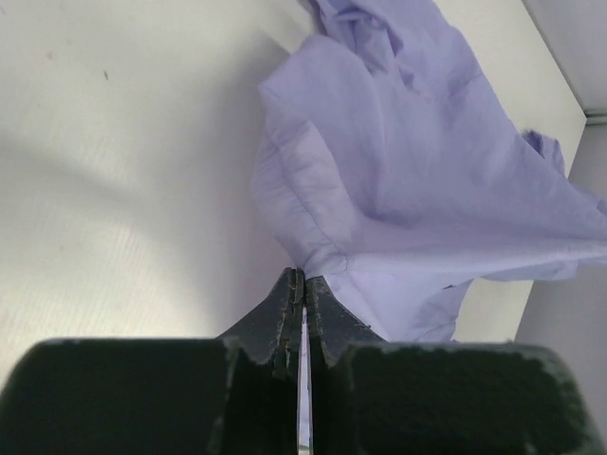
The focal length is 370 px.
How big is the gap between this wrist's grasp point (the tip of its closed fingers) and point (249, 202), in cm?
22.3

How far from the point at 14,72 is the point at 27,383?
298 mm

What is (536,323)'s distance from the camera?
74.7 cm

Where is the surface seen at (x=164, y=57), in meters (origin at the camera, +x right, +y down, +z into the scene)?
(-0.112, -0.140, 0.297)

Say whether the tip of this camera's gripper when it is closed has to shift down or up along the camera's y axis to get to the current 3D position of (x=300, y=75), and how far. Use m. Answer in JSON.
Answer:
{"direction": "up", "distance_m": 0.146}

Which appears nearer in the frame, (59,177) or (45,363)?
(45,363)

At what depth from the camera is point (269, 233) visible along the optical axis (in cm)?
38.2

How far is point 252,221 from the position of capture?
0.37 meters

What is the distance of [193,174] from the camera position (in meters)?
0.33

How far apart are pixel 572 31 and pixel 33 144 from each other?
0.78 meters

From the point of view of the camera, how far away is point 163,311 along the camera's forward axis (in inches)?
12.97

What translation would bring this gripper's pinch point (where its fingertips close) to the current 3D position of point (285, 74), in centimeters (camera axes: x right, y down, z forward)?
(-1.5, -14.5, 14.9)

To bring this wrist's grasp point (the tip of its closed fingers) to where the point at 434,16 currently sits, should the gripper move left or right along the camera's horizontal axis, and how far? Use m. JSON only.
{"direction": "right", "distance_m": 0.137}

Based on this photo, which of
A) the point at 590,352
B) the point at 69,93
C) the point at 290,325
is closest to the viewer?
the point at 290,325

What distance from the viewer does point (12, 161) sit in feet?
0.83

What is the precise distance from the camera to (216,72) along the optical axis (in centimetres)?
32.4

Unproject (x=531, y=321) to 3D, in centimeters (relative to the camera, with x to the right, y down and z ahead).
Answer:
(46.7, 18.6, 75.5)

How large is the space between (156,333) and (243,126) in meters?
0.20

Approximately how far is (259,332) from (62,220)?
0.26m

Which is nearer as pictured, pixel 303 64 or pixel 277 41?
pixel 303 64

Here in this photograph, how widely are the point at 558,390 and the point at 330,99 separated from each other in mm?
318

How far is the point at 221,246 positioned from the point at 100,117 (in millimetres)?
146

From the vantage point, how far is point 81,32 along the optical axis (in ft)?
0.86

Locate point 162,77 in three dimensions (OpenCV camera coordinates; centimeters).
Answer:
(-11.5, -12.5, 29.9)

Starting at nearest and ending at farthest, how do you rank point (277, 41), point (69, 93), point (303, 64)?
point (69, 93), point (303, 64), point (277, 41)

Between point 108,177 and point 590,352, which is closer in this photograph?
point 108,177

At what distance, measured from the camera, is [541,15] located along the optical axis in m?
0.60
